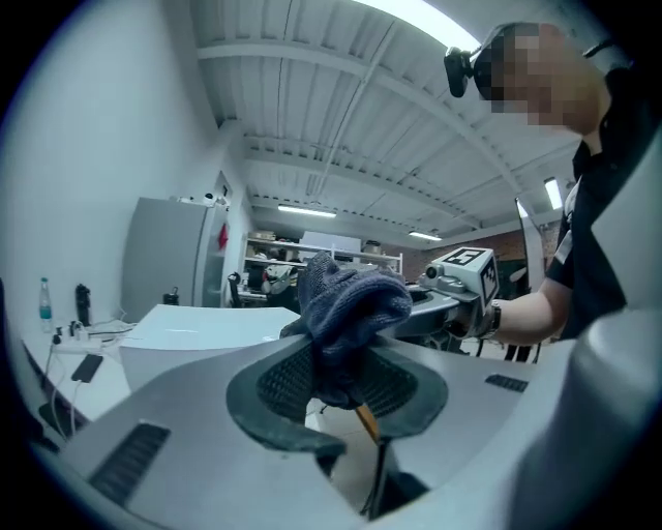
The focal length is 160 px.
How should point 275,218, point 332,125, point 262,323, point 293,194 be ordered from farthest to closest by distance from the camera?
1. point 275,218
2. point 293,194
3. point 332,125
4. point 262,323

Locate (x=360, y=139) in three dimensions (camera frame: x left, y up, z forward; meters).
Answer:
(-0.373, 1.528, 1.702)

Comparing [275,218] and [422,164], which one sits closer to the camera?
[422,164]

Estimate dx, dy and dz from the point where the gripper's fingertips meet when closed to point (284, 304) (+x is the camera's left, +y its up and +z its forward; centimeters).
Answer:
(51.5, -45.5, 152.6)

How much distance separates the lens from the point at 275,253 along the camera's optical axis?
3856mm

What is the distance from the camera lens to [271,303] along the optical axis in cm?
167.9

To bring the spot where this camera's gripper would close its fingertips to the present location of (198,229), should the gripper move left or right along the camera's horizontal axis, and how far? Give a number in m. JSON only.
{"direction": "left", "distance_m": 0.744}

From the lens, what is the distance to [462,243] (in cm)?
363.6

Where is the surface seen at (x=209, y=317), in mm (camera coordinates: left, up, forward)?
(337, -163, 353)

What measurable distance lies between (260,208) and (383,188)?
2.95 m

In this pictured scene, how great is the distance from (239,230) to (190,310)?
294.2 cm

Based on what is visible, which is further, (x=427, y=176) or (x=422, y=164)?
(x=427, y=176)

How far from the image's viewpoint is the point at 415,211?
3399mm

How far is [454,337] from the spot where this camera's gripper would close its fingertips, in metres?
0.17

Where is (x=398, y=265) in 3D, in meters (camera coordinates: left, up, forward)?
(-1.826, -0.191, 4.037)

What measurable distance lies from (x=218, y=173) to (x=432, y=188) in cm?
324.7

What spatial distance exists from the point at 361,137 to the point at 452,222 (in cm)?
342.8

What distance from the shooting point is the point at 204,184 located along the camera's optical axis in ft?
3.98

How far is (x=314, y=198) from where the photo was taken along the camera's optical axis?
3375mm

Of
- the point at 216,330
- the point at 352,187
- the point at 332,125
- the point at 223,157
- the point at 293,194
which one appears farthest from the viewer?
the point at 293,194

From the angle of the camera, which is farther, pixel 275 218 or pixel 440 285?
pixel 275 218

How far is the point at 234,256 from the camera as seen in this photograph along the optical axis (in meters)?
2.70

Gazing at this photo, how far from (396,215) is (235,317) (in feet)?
13.47

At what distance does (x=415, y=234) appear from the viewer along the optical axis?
3745mm

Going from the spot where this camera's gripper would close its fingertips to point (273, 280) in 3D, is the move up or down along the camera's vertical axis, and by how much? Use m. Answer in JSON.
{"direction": "down", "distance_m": 0.169}

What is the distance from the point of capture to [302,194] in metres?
3.24

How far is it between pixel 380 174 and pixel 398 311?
9.141 feet
